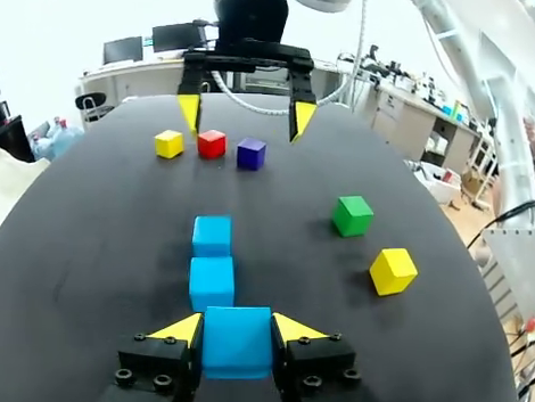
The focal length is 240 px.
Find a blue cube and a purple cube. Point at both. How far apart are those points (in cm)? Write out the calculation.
Blue cube: pixel (211, 272), depth ≈ 16.5 cm
Purple cube: pixel (252, 149), depth ≈ 29.9 cm
Difference across the image ≈ 13.7 cm
Depth difference = 29.9 − 16.5 = 13.4 cm
Distance = √(difference across the image² + depth difference²) = √(13.7² + 13.4²) = 19.2 cm
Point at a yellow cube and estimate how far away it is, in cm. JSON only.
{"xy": [393, 271], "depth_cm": 16.5}
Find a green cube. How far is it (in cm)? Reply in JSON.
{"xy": [353, 214], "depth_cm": 21.4}
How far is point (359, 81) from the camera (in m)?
1.873
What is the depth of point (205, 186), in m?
0.289
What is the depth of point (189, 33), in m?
2.039
